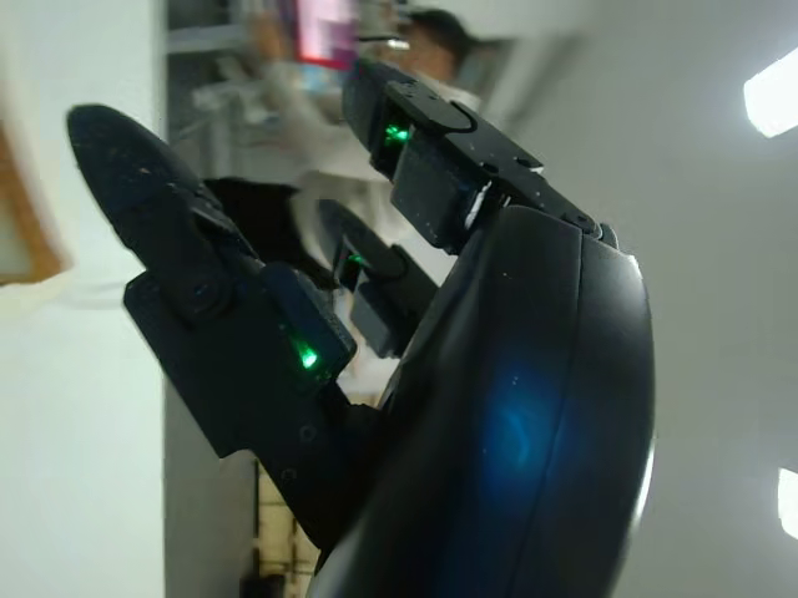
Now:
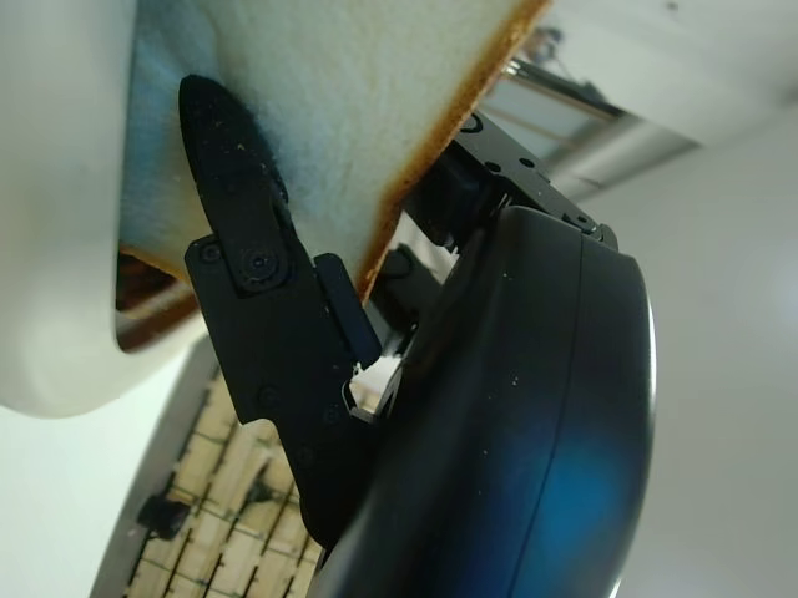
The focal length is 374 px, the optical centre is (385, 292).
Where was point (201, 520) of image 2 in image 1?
[299, 583]
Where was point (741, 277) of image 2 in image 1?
[680, 132]
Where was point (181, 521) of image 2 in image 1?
[280, 590]
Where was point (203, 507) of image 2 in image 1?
[296, 570]
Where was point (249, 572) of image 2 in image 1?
out of view
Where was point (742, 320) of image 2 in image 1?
[700, 170]
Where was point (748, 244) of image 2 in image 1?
[672, 100]
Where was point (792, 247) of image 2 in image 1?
[711, 83]
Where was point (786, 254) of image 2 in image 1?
[709, 92]
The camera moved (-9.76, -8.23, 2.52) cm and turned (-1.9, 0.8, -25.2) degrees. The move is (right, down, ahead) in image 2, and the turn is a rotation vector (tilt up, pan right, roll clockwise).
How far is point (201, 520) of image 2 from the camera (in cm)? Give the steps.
In image 1: (299, 583)
Lens distortion: small
With the camera's turn undone = (299, 583) rotated by (1.9, -0.8, 25.2) degrees = (184, 502)
Parallax in y = 502 - 520 = -18 px
Pixels from centre = 502 - 292 = 210 px
Depth = (focal length * move down - pixels from centre * move ahead) / parallax = (374 * (-8.23) - 210 * 2.52) / (-18) = (-3078.02 - 529.2) / (-18) = -3607.22 / (-18) = 200.4 cm
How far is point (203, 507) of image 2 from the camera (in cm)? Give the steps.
In image 1: (296, 570)
Lens distortion: small
With the camera's turn undone = (296, 570) rotated by (1.9, -0.8, 25.2) degrees = (187, 489)
Parallax in y = 489 - 507 = -18 px
Pixels from centre = 489 - 292 = 197 px
Depth = (focal length * move down - pixels from centre * move ahead) / parallax = (374 * (-8.23) - 197 * 2.52) / (-18) = (-3078.02 - 496.44) / (-18) = -3574.46 / (-18) = 198.6 cm
